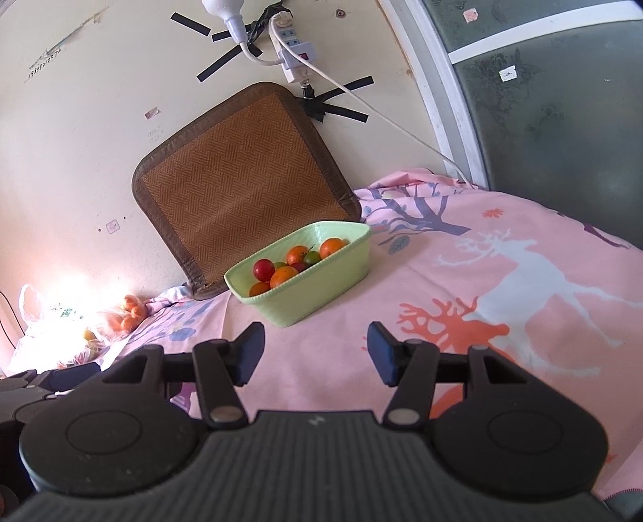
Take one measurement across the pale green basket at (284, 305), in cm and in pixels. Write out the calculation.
True span ≈ 15.0 cm
Edge pixels: (247, 304), (370, 233)
Apparent span = √((370 − 247)² + (304 − 233)²) = 142 px
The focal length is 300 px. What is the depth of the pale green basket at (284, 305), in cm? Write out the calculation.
Depth = focal length × true span ÷ apparent span = 300 × 15.0 ÷ 142 = 31.7 cm
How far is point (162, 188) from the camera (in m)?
0.538
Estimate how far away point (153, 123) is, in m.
0.505
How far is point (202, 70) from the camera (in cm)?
49.0
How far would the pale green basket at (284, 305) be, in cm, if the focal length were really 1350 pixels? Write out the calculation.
Depth = focal length × true span ÷ apparent span = 1350 × 15.0 ÷ 142 = 142.6 cm
